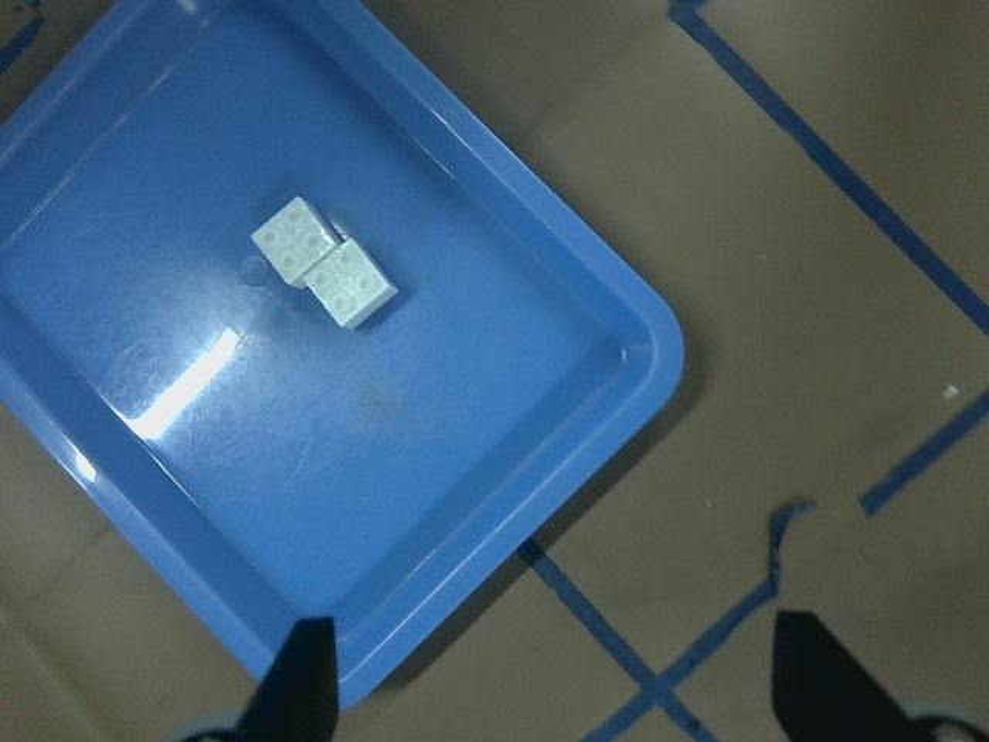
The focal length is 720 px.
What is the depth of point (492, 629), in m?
0.36
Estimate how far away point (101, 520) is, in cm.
37.9
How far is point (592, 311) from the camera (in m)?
0.36
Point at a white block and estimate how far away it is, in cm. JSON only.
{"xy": [351, 286], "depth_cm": 35.0}
